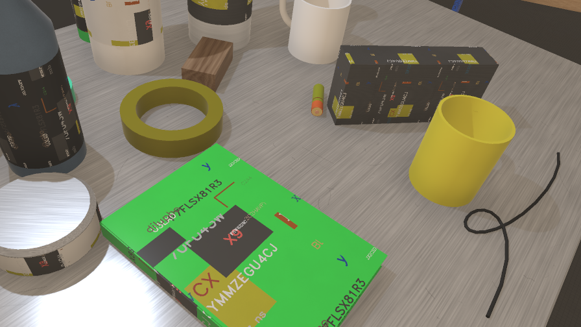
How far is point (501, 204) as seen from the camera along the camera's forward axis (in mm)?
459

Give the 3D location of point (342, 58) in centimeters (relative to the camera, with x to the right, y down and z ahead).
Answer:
(5.8, -11.7, 48.1)

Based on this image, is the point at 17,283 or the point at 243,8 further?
the point at 243,8

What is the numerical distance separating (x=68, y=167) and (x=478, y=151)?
0.38m

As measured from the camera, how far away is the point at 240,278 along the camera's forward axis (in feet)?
1.11

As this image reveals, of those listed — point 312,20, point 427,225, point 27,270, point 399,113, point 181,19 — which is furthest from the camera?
point 181,19

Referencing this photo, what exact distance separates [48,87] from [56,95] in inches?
0.45

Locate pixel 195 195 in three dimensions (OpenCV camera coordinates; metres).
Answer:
(-0.086, 0.029, 0.390)

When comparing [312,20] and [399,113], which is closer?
[399,113]

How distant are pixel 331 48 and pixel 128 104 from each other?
28.5 centimetres

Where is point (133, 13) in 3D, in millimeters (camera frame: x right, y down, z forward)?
(-176, -168, 486)

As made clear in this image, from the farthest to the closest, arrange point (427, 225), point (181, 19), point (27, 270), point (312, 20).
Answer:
point (181, 19) > point (312, 20) > point (427, 225) > point (27, 270)

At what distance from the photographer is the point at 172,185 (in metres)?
0.40

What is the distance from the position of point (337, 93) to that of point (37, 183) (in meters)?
0.32

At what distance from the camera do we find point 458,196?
43.6cm

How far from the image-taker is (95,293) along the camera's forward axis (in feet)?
1.09

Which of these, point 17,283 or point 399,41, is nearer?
point 17,283

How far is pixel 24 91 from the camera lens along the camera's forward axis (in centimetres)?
33.9

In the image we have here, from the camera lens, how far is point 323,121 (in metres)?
0.52

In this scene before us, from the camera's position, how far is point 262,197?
0.40 metres

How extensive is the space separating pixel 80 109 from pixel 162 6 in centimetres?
26.8

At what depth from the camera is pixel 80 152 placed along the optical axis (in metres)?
0.42

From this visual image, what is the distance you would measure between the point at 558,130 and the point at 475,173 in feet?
0.80
